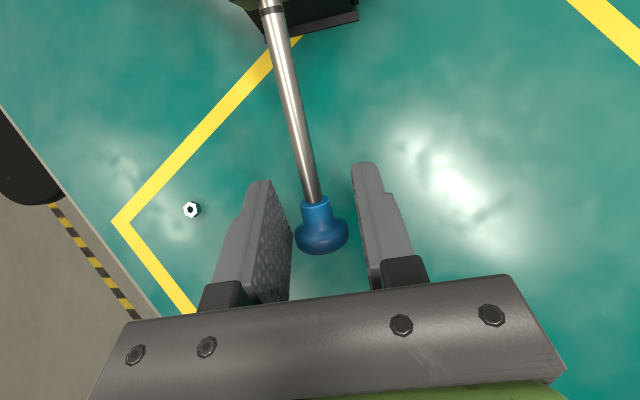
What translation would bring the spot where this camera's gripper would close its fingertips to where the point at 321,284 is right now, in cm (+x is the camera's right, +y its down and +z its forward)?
(0.2, 5.5, 5.7)

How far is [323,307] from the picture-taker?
6.5cm

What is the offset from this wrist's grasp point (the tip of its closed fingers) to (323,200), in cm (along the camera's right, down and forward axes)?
(0.2, -0.1, -1.0)

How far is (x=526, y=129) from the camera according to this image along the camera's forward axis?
160 millimetres

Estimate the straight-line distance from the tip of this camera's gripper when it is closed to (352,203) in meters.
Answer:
0.06

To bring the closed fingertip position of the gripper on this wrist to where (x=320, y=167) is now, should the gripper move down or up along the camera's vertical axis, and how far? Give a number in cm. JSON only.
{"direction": "up", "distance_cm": 2.3}

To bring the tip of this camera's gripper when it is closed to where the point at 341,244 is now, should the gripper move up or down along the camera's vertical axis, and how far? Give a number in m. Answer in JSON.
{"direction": "down", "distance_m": 0.018}

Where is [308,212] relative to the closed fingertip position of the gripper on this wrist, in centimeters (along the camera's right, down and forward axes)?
(-0.4, 0.4, -1.2)

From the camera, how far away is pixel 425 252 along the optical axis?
17.4cm

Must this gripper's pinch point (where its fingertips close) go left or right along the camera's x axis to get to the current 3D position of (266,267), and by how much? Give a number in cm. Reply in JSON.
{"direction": "left", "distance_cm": 1.8}

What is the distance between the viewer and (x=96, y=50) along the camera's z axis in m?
0.22

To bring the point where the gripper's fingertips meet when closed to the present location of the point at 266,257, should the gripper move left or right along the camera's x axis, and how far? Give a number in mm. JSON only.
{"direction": "left", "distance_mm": 18}

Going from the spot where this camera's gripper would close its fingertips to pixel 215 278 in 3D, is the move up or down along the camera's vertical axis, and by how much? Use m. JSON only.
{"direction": "down", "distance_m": 0.023}

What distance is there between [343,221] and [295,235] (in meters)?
0.02

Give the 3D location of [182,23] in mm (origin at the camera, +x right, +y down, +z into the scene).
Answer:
(-98, -126, 201)

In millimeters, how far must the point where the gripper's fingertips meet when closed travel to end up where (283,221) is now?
18

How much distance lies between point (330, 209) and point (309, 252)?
2.1 centimetres

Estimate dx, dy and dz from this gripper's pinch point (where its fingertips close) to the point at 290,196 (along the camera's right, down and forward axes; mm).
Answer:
(-19, -4, 58)

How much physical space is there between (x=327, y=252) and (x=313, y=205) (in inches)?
0.83

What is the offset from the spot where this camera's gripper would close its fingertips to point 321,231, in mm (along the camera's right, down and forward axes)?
(1, 12, -10)
